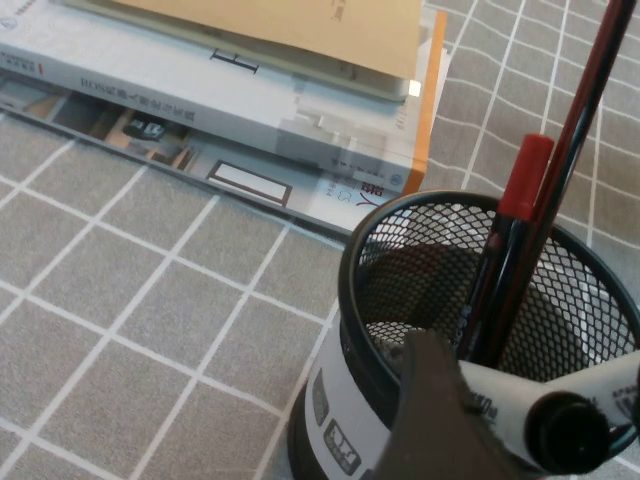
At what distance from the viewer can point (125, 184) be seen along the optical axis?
29.8 centimetres

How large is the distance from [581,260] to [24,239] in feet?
0.73

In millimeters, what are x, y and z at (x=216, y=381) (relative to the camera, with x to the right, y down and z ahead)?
(-39, 53, 241)

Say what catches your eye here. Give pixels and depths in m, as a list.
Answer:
- red-capped pen [525,180]: 0.183 m
- black cap [568,433]: 0.115 m

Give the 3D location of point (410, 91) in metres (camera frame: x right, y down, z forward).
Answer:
(0.059, -0.095, 0.370)

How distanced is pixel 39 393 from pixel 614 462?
231 mm

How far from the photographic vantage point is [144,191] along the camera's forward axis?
0.30 meters

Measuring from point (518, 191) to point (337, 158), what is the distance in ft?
0.49

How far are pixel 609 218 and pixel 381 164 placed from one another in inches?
5.90

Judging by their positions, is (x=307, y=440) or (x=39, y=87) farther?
(x=39, y=87)

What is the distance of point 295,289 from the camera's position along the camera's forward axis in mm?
279

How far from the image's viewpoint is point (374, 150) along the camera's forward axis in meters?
0.32

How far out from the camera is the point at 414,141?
1.106ft

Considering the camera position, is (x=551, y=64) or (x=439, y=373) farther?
(x=551, y=64)

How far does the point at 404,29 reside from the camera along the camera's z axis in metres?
0.39

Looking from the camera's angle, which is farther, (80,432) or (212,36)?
(212,36)

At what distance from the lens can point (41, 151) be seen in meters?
0.30

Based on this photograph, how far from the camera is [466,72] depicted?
0.44 meters
